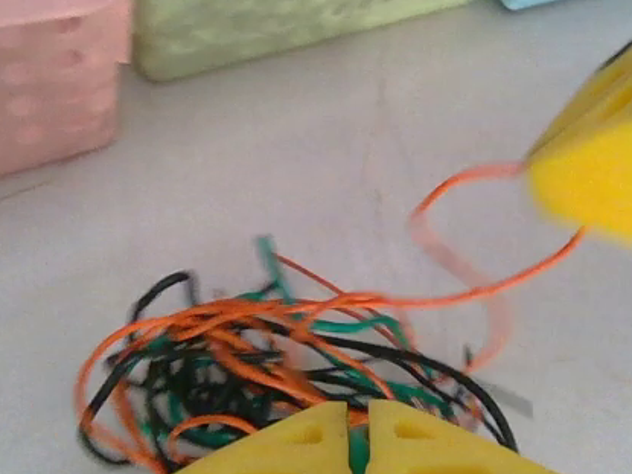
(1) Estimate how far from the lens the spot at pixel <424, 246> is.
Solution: Approx. 24.2 centimetres
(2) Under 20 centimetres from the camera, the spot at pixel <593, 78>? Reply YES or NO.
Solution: YES
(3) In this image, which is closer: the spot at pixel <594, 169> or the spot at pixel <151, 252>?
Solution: The spot at pixel <594, 169>
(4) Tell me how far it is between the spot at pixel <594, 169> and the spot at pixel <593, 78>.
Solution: Approx. 4.0 centimetres
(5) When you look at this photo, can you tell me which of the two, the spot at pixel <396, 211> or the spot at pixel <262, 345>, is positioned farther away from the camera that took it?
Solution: The spot at pixel <396, 211>
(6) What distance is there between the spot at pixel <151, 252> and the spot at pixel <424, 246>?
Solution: Approx. 10.5 centimetres
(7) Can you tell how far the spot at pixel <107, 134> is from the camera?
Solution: Approx. 22.1 centimetres
